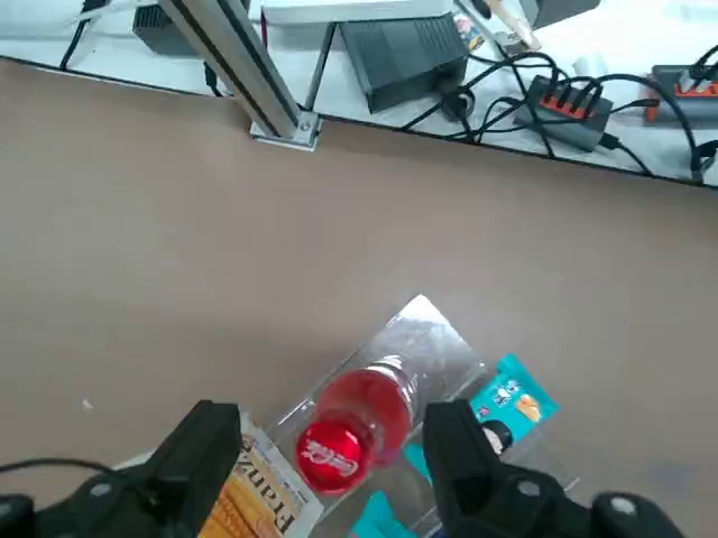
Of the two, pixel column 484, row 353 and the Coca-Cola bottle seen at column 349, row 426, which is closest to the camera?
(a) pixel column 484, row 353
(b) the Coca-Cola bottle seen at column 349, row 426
b
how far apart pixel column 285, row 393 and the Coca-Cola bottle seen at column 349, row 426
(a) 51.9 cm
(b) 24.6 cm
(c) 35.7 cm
c
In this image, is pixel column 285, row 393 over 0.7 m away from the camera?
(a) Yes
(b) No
b
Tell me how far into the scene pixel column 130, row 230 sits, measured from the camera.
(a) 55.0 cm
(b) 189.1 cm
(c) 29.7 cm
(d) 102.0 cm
a
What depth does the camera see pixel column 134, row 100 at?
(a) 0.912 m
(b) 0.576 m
b
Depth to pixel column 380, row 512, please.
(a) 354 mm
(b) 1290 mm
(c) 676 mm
a
